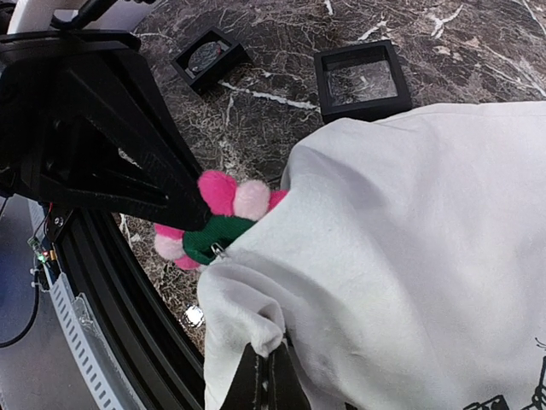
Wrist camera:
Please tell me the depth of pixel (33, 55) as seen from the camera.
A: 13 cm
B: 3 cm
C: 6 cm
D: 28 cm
C
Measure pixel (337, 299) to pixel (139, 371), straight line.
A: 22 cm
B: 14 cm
A
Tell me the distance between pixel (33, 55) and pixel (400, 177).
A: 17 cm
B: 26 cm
A
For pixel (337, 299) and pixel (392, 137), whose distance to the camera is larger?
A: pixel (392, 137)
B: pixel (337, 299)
A
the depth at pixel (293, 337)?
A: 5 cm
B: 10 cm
B
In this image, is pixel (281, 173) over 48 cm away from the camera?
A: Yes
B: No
B
